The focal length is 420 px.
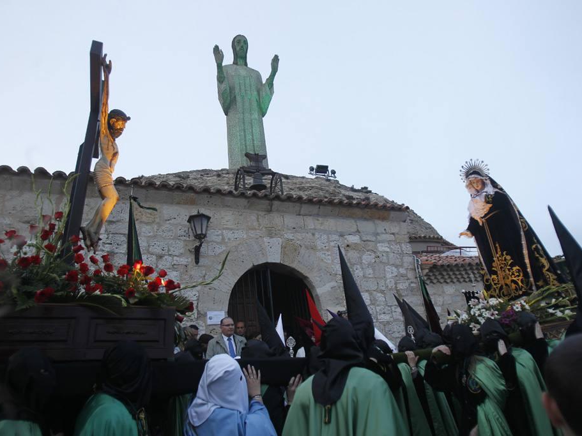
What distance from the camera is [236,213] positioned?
8021mm

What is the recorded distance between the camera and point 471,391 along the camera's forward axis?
9.64 feet

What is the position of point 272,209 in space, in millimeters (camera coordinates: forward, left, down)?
(8296, 363, -163)

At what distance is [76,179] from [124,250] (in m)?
4.07

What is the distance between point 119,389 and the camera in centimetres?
219

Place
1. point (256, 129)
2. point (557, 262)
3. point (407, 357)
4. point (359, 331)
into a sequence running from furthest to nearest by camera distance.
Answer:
1. point (256, 129)
2. point (557, 262)
3. point (407, 357)
4. point (359, 331)

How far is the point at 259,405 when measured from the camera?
8.35ft

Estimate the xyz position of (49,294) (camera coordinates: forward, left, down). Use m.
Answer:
(2.20, 1.25, 0.40)

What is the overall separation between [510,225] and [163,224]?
5.38 metres

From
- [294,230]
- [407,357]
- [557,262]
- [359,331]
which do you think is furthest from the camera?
[294,230]

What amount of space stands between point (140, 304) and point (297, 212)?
20.0ft

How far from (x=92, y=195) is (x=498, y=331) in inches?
251

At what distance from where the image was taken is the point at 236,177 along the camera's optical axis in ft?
32.4

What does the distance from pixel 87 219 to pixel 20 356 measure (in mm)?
5400

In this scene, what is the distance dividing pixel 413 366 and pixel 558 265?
120 inches

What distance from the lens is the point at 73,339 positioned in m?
2.22

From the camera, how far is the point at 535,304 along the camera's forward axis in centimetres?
411

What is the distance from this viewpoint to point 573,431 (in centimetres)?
112

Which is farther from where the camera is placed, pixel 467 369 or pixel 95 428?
pixel 467 369

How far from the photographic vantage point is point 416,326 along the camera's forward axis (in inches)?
166

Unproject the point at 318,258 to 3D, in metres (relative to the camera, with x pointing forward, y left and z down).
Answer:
(8.30, -0.54, 0.80)

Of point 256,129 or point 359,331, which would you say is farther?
point 256,129

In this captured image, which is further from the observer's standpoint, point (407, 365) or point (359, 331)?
point (407, 365)
